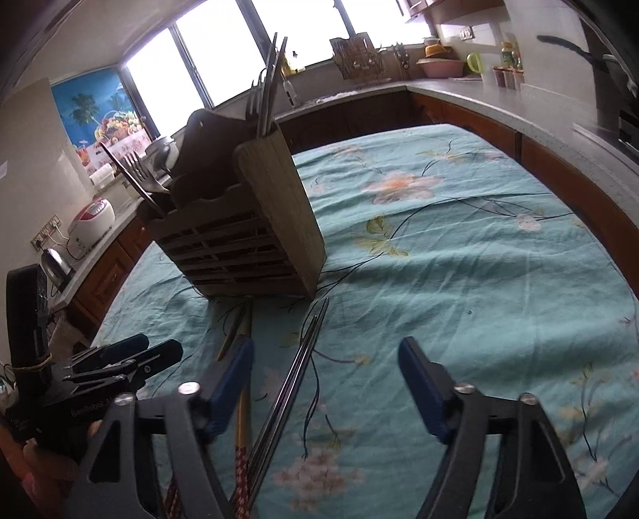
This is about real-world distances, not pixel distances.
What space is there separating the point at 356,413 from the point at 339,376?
2.9 centimetres

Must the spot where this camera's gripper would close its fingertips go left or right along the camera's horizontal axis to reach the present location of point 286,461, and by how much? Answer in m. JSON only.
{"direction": "left", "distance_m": 0.025}

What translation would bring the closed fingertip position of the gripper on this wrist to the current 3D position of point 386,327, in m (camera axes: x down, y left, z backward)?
(0.002, -0.043, -0.040)

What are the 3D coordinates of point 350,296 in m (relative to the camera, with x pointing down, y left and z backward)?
(0.019, -0.021, -0.200)

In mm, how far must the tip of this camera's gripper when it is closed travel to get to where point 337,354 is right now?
45

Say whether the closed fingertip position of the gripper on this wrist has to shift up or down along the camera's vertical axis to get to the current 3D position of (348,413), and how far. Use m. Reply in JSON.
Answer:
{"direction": "down", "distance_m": 0.050}

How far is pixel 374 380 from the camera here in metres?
0.145

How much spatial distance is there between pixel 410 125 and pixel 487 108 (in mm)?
837

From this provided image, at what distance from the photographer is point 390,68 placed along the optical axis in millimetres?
1114

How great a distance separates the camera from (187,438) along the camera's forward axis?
48 millimetres

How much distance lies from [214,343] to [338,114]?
1.250m

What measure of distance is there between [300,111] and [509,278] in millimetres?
1269

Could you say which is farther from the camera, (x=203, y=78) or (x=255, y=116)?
(x=203, y=78)

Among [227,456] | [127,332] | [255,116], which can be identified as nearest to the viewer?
[227,456]

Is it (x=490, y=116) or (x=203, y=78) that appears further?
(x=203, y=78)

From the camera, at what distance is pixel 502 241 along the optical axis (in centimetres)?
17.9

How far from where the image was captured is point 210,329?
8.91 inches

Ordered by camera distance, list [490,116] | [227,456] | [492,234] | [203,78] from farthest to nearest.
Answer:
[203,78], [490,116], [492,234], [227,456]

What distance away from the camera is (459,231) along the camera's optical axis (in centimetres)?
20.6

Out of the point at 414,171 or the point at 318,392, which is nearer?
the point at 318,392

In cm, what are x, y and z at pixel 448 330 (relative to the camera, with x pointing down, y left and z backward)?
(3.9, -8.5, -15.0)

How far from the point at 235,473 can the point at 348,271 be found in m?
0.190

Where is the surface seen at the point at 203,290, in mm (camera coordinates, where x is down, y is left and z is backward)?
(18, 135, -252)

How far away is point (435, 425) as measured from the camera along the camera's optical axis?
65 millimetres

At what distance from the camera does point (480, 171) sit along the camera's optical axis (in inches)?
10.48

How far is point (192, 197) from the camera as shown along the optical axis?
168 millimetres

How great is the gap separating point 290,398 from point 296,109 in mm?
1396
